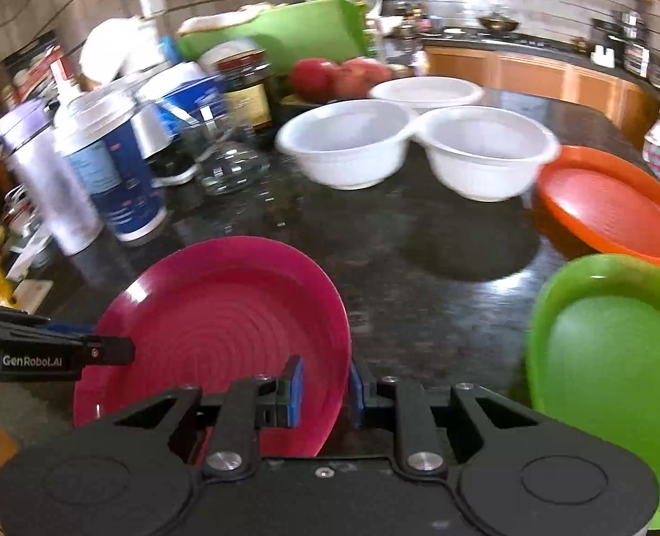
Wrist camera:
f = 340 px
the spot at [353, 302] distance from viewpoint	8.0 in.
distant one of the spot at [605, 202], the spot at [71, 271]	The spot at [71, 271].
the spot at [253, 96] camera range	13.3 in.
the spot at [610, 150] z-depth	12.4 in.
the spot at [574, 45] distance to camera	68.1 in.
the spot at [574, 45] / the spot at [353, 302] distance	119.7 in.
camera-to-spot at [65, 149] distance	8.1 in.
